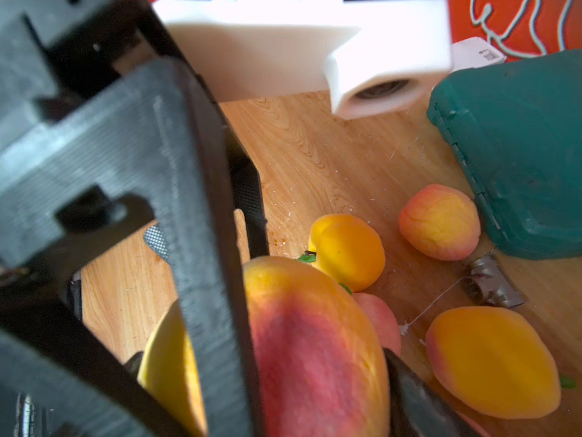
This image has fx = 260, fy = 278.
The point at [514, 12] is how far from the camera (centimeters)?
Roughly 43.4 centimetres from the viewpoint.
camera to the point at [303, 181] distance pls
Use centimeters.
Roughly 39.3 centimetres from the viewpoint.
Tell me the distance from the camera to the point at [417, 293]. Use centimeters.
That's 30.1 centimetres.
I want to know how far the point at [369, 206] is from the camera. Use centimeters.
36.1 centimetres, roughly.
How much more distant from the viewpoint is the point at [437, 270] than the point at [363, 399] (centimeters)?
That's about 24.1 centimetres.
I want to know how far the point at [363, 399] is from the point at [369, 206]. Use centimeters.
The distance is about 30.8 centimetres.
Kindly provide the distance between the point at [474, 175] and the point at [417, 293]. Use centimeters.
Straight line: 14.5 centimetres.
